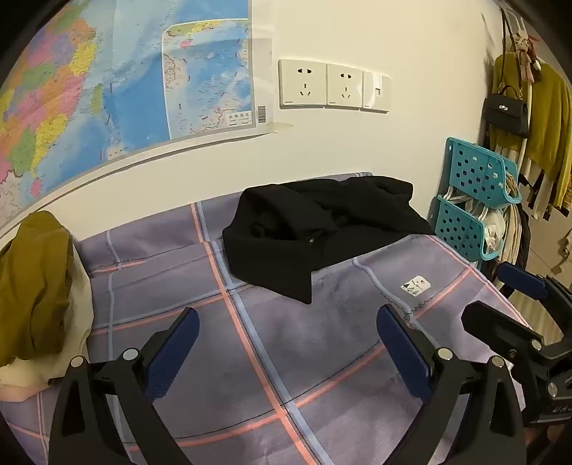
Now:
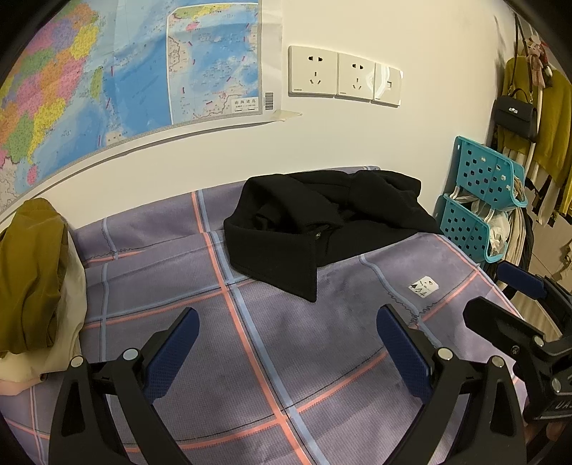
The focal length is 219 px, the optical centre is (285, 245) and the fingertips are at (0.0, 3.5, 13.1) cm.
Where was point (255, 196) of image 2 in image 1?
[252, 206]
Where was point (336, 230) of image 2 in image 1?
[331, 235]
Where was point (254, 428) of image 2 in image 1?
[255, 423]
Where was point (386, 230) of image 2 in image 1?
[380, 234]
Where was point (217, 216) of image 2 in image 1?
[216, 226]
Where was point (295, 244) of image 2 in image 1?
[290, 250]
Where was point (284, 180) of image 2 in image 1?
[279, 189]
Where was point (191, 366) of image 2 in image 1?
[193, 367]
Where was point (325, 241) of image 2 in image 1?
[320, 246]
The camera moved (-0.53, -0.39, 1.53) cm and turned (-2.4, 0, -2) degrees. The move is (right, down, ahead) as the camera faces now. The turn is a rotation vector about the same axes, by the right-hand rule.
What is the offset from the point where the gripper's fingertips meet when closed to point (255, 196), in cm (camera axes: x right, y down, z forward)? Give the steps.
In image 1: (252, 206)
Lens distortion: small
Without the rotation = (252, 206) rotated by (2.4, 0, 2) degrees = (253, 195)
Disparity in x = 253 - 255 = -2 px, too small to triangulate
Estimated depth ~ 33.3 cm
Right of the camera ~ -4.7 cm
Down from the camera ~ -7.7 cm
Offset = (right, down, depth) - fingertips = (-4.7, -7.7, 33.3) - (0.0, 3.5, 13.1) = (-4.7, -11.2, 20.2) cm
Would the fingertips close on that exact spot? no
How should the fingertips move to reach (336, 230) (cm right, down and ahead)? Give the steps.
In image 1: (331, 235)
Lens distortion: small
Without the rotation = (331, 235) rotated by (2.4, 0, 2) degrees = (332, 227)
Disparity in x = 332 - 336 = -4 px, too small to triangulate
Estimated depth ~ 29.1 cm
Right of the camera ~ 6.9 cm
Down from the camera ~ -2.1 cm
Offset = (right, down, depth) - fingertips = (6.9, -2.1, 29.1) - (0.0, 3.5, 13.1) = (6.9, -5.6, 16.0) cm
Would the fingertips close on that exact spot? no
